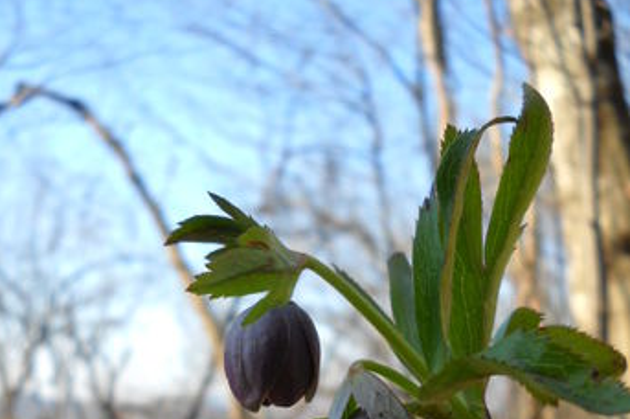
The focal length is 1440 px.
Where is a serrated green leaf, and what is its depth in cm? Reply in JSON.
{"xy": [517, 190], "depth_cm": 30.1}
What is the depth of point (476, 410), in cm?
30.0
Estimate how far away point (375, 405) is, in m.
0.278
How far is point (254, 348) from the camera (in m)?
0.304
